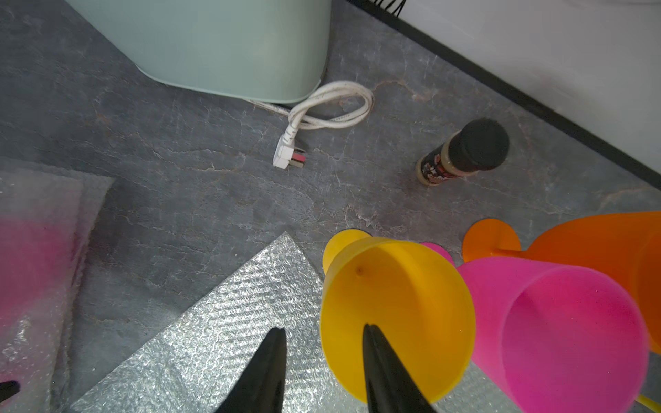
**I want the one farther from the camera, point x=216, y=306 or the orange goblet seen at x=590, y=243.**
point x=216, y=306

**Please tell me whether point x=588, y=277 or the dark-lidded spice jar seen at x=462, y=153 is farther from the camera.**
dark-lidded spice jar seen at x=462, y=153

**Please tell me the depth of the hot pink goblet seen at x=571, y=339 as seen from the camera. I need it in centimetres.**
15.6

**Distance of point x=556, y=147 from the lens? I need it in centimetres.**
30.2

